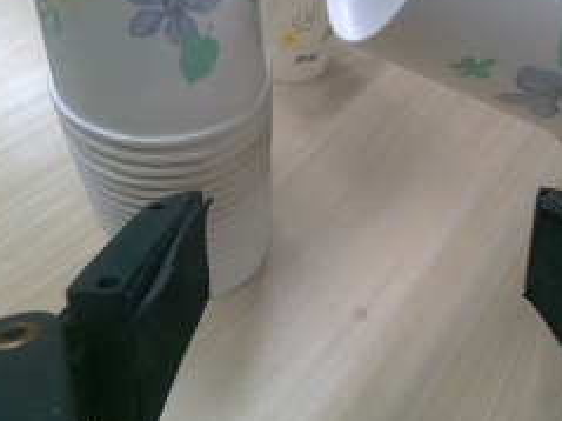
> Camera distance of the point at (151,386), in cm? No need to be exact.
8 cm
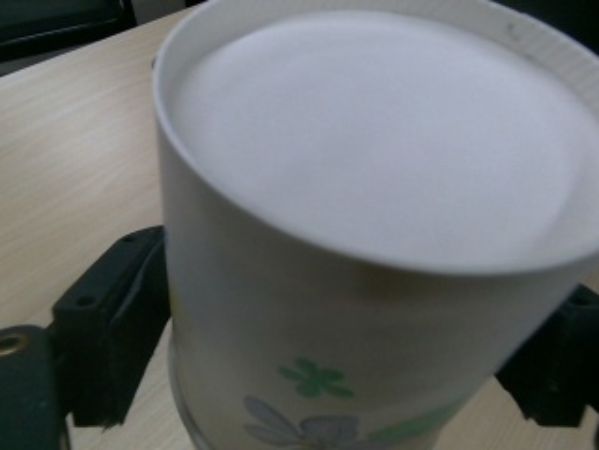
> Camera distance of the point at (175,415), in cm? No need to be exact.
18 cm
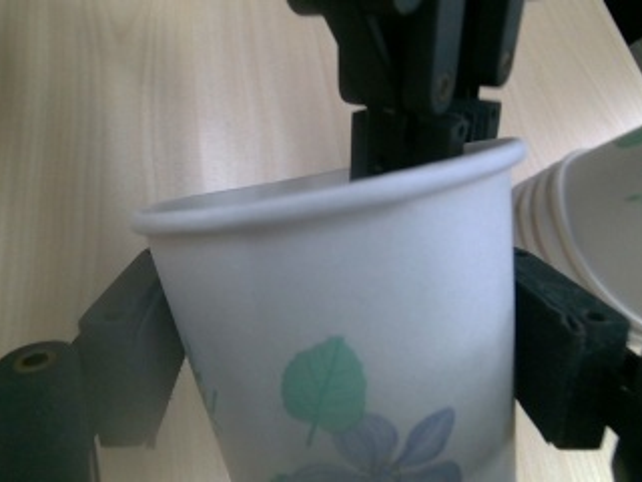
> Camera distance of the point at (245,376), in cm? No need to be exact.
7 cm
